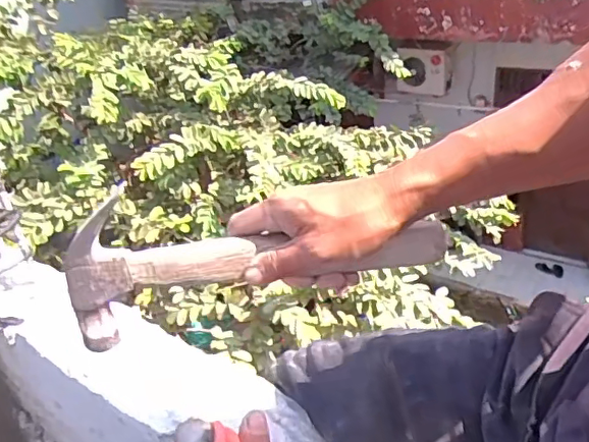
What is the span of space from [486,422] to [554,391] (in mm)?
55

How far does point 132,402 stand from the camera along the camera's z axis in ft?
2.044

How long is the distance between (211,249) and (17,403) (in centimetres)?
66.6

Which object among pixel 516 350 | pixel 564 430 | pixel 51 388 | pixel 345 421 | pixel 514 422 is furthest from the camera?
pixel 51 388

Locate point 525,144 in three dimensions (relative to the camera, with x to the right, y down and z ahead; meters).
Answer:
(0.153, -0.051, 0.382)

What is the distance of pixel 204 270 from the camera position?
435 millimetres

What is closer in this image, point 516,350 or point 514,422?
point 514,422

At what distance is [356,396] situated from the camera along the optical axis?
52.5cm

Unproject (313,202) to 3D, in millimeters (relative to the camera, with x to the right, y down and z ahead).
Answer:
(13, -13, 406)

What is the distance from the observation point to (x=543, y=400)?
1.233ft

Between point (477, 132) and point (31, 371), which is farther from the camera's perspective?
point (31, 371)

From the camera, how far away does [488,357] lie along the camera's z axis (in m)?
0.462

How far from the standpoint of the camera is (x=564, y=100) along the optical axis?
37.6 centimetres

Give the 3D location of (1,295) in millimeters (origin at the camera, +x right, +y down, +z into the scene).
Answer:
(-416, 106, 819)

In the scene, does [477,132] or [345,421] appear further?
[345,421]

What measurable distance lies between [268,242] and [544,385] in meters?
0.216

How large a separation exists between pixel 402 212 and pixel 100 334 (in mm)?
246

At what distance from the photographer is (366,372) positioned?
530mm

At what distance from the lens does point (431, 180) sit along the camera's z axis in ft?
1.283

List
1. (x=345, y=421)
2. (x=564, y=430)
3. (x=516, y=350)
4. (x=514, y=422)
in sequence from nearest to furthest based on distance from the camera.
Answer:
(x=564, y=430), (x=514, y=422), (x=516, y=350), (x=345, y=421)

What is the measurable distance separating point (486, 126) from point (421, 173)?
5.7 cm

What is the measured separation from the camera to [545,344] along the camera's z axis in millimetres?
417

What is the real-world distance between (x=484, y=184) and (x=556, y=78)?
0.276ft
